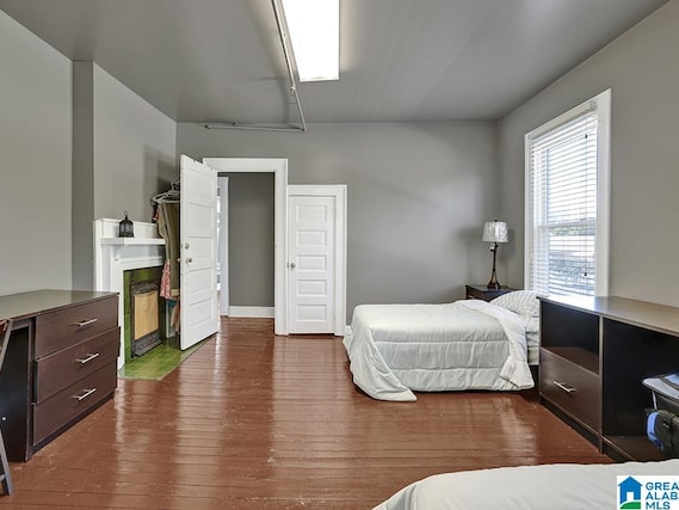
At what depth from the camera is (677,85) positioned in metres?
2.33

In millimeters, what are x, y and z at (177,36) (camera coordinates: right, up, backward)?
(-1234, 1655, -2639)

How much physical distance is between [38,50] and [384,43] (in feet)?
8.74

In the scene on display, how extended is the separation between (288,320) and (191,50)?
3.16 meters

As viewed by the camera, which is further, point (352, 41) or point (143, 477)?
point (352, 41)

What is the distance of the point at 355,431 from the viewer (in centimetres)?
230

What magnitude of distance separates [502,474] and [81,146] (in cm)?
367

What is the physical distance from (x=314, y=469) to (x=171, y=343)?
2958 millimetres

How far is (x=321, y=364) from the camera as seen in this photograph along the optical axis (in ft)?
11.7

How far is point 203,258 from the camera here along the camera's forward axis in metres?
4.21

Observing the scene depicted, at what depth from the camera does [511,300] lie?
3396 mm

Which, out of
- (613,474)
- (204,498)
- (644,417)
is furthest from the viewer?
(644,417)

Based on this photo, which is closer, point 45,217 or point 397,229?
point 45,217

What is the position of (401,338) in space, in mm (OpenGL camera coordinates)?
(493, -673, -2888)

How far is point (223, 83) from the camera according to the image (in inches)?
135

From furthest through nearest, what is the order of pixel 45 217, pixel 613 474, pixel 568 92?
pixel 568 92 > pixel 45 217 > pixel 613 474

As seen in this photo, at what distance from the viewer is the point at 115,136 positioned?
3322mm

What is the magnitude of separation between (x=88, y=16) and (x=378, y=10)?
1997 millimetres

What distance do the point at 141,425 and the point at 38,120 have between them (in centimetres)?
241

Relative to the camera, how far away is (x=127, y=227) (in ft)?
10.8

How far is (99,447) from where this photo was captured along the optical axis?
204 centimetres

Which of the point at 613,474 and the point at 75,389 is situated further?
the point at 75,389

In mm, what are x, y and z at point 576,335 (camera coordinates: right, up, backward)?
(1773, -599, -2745)
